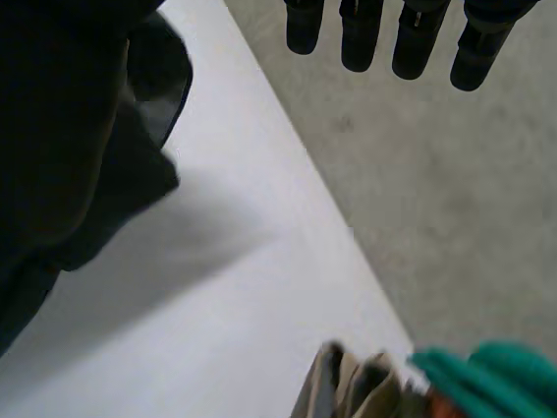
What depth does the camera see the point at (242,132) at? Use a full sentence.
The photo places the point at (242,132) at a depth of 430 millimeters.
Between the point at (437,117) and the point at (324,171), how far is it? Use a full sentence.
Between the point at (324,171) and the point at (437,117), the distance is 181 millimeters.
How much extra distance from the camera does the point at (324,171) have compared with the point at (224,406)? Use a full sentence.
Relative to the camera, the point at (324,171) is deeper than the point at (224,406) by 382 millimeters.
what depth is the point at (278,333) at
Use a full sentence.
The camera's distance to the point at (278,333) comes out to 305 millimeters.
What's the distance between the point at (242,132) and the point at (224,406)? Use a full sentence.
The distance from the point at (242,132) to the point at (224,406) is 286 millimeters.
